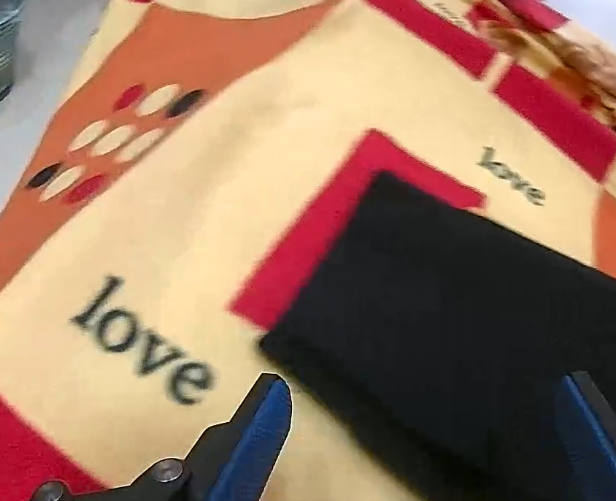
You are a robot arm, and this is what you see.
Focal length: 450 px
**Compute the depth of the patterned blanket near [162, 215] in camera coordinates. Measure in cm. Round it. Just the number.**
20

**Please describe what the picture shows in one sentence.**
A gripper with blue-faced fingers is positioned over a flat black item lying on a cream, red and orange patterned fabric printed with the word "love".

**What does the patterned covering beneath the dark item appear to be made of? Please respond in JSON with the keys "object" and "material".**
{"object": "patterned covering", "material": "fabric"}

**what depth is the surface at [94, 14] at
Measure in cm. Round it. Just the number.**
112

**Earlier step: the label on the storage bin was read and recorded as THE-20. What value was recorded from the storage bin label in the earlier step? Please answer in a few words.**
THE-20

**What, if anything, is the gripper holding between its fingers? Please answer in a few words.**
Nothing that can be seen

